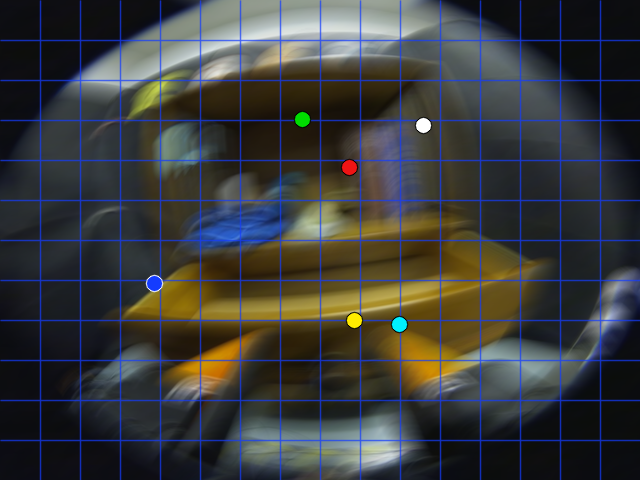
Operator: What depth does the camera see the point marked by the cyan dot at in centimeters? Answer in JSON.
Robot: {"estimate_cm": 15.2}
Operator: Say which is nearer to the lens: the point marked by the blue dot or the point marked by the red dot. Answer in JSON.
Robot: {"estimate": "point marked by the red dot"}
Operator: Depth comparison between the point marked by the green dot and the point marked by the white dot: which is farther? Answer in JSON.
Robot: {"estimate": "point marked by the green dot"}
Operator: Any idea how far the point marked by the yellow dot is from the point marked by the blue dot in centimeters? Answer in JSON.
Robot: {"estimate_cm": 140.2}
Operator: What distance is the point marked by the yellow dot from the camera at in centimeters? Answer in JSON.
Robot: {"estimate_cm": 14.9}
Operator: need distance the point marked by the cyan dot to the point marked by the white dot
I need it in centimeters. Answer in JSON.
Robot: {"estimate_cm": 45.2}
